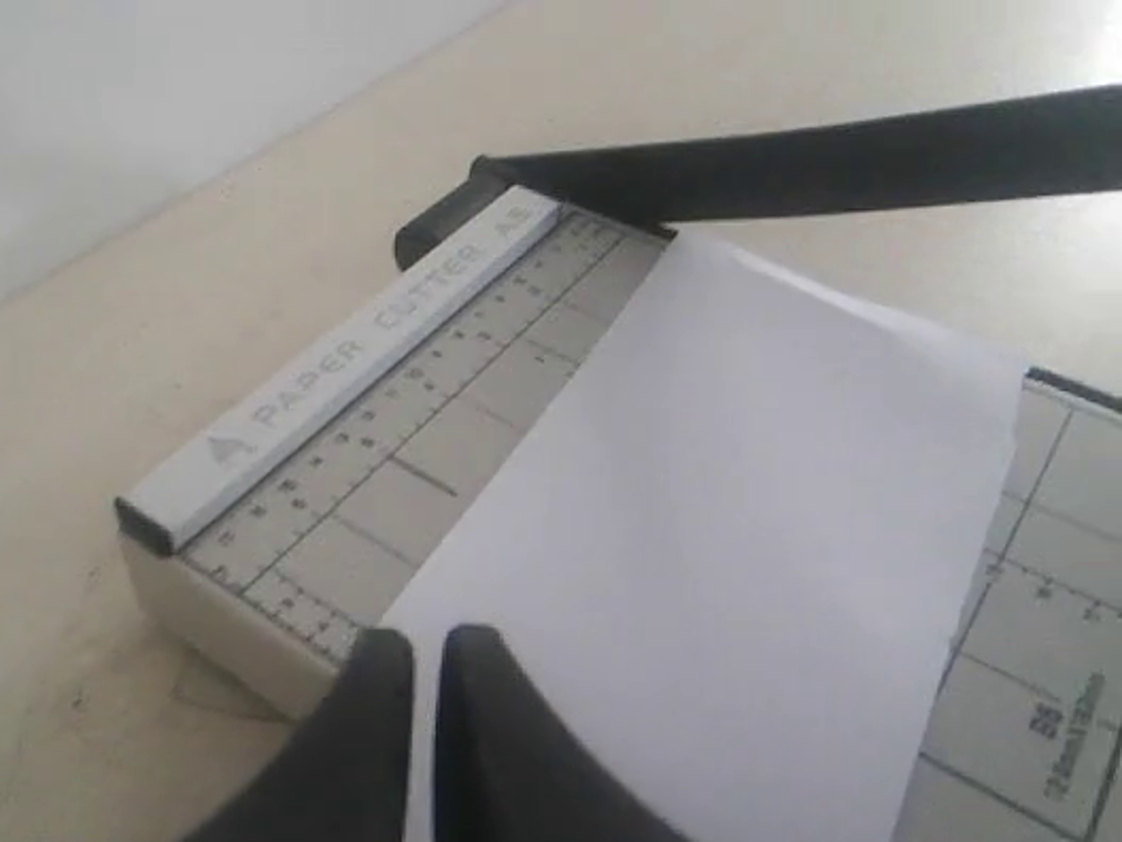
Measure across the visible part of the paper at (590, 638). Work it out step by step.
Physical span ≈ 10.8 cm
Edge pixels: (410, 580), (919, 745)
Span in pixels = √((919 - 410)² + (745 - 580)²) = 535 px
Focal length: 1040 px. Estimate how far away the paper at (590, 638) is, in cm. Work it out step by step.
Distance from the camera = focal length · physical span / span in pixels = 1040 · 10.8 / 535 = 21.0 cm
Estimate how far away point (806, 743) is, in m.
0.205
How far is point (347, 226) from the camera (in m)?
0.392
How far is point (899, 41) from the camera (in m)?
0.474
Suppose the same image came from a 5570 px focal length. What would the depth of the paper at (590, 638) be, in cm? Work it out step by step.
Distance from the camera = focal length · physical span / span in pixels = 5570 · 10.8 / 535 = 112.4 cm
